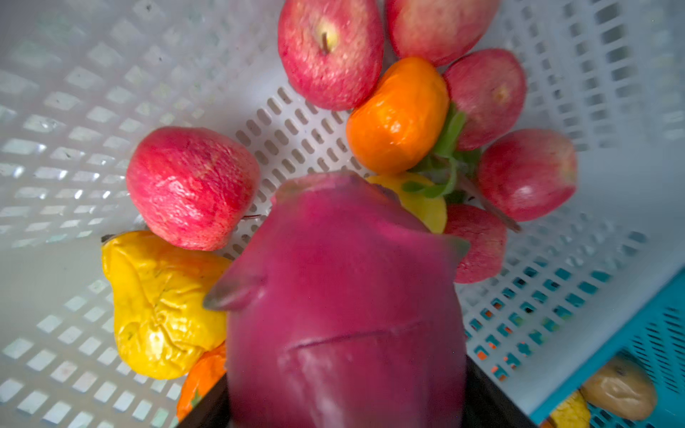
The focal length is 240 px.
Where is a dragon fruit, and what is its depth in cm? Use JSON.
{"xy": [344, 296], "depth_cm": 5.5}
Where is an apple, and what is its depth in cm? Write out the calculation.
Pixel: (330, 55)
Edges: (279, 55), (382, 55)
Apparent size = 382 - 279 = 103 px
True size: about 5.2 cm
Distance from the camera = focal length * true size / apparent size = 240 * 5.2 / 103 = 12.1 cm
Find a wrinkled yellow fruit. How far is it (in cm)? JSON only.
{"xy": [159, 303], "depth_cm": 11.8}
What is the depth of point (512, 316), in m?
0.165
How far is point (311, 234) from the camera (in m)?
0.063
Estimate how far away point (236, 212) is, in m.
0.121
